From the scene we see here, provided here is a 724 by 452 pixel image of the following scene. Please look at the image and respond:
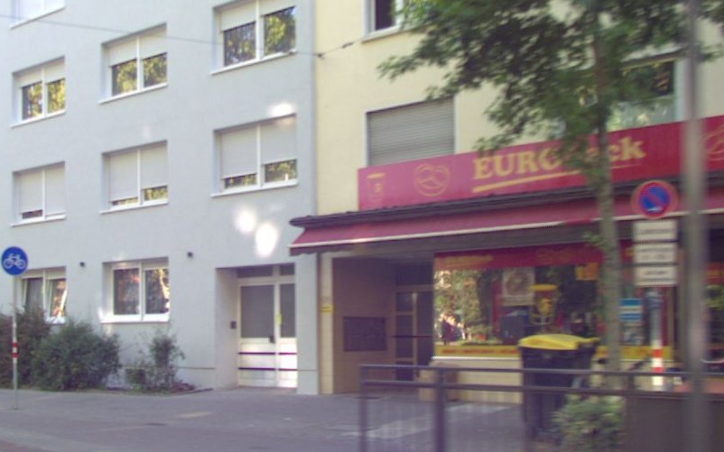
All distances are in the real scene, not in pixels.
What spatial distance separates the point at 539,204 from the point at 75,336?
1165cm

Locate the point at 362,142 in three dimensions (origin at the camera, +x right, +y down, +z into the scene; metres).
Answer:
(-0.05, -1.66, 18.96)

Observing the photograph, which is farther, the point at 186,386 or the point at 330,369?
the point at 186,386

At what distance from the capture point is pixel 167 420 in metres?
14.9

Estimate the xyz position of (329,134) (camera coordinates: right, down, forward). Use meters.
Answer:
(-0.73, -1.84, 19.39)

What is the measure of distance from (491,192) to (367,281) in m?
4.65

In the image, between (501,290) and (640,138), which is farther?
(501,290)

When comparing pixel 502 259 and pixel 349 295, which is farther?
pixel 349 295

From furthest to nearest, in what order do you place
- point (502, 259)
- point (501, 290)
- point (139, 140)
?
point (139, 140)
point (501, 290)
point (502, 259)

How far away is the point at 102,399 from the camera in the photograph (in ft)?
63.0

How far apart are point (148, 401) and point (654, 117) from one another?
10.9 m

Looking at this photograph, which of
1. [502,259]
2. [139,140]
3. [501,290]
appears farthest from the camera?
[139,140]

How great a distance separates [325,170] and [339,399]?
4703mm

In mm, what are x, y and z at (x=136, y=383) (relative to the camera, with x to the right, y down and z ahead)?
(-5118, 3471, 19883)

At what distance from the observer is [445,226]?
16.5 m

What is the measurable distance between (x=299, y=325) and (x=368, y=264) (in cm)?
225

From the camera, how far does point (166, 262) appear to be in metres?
21.7

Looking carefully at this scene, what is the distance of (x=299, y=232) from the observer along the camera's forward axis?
63.7ft

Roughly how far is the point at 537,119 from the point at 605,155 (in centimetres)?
219

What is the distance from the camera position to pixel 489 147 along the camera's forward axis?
17.5m

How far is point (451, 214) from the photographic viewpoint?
1671cm

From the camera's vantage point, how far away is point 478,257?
17421 mm

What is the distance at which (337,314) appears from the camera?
19092mm
